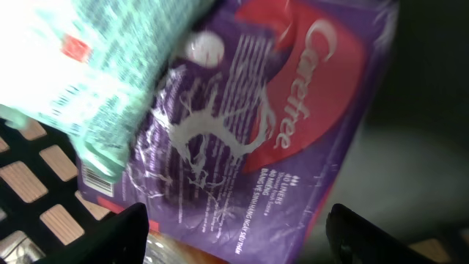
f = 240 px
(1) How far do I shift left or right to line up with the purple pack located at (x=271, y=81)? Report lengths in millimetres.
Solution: Right by 13 mm
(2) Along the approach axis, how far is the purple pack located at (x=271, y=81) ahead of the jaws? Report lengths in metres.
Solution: 0.009 m
